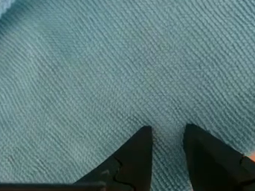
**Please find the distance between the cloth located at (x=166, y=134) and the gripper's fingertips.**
roughly 0.7 cm

